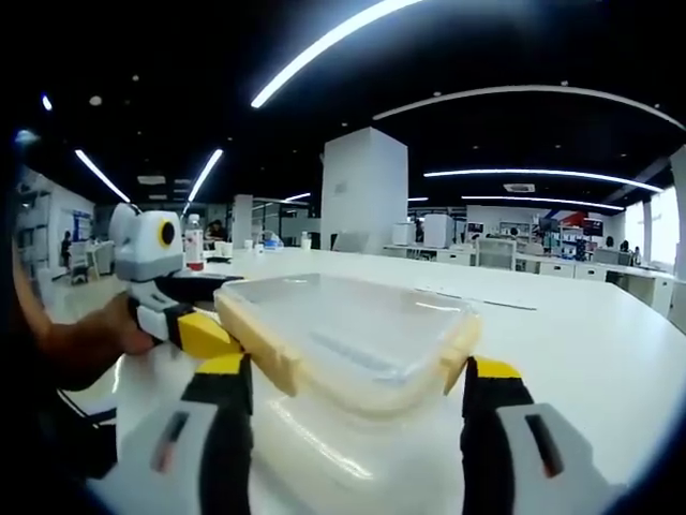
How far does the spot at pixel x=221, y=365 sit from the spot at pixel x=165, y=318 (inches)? 2.7 in
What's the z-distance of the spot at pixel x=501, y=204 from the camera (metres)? 4.923 m
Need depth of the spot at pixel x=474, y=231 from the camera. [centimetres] 540.1 cm
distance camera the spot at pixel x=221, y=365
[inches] 3.3 in
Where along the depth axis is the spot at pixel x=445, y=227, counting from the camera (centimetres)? 245.1 cm
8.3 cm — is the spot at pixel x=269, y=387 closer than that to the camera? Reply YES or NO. NO
